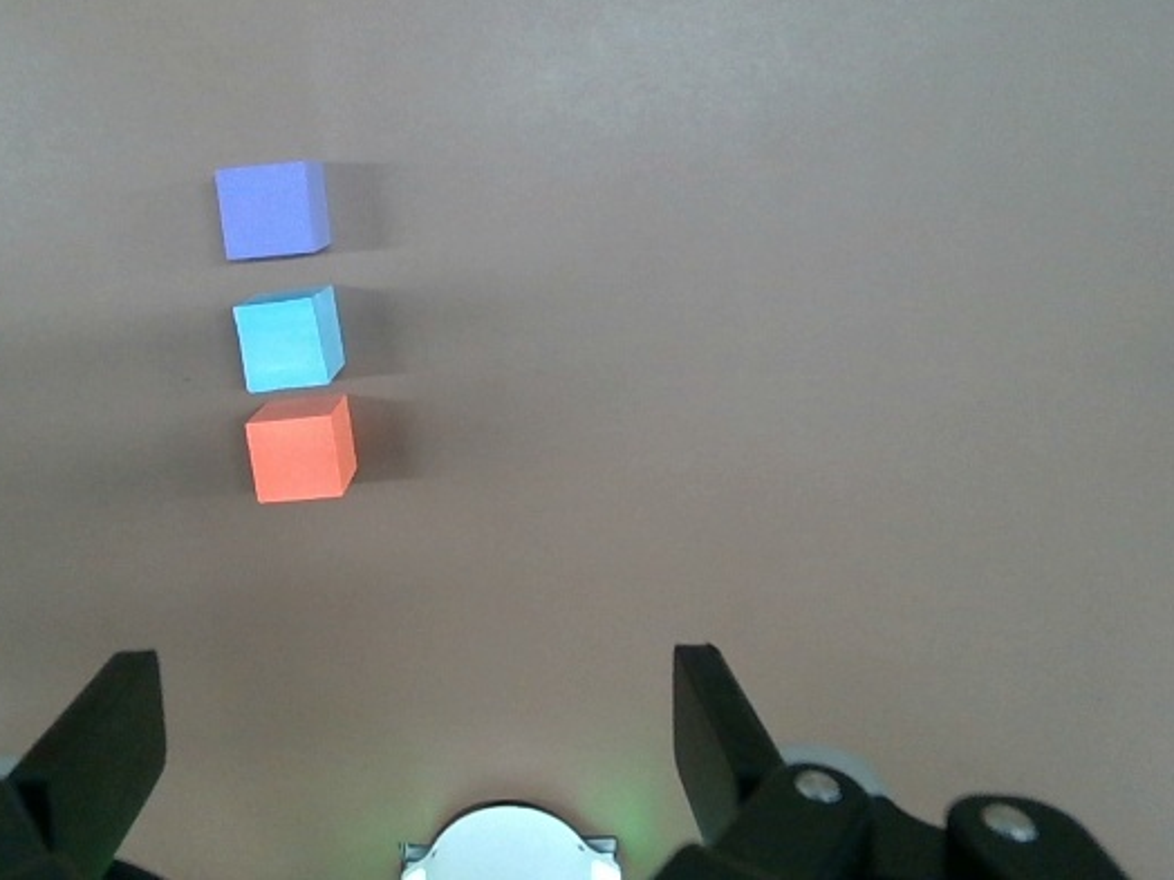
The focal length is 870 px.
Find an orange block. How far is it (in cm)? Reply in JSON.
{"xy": [299, 437], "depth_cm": 60.4}
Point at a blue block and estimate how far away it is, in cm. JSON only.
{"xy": [287, 330], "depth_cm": 58.1}
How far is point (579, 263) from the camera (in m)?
0.627
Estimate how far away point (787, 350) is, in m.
0.634
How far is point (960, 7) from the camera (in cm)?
57.7
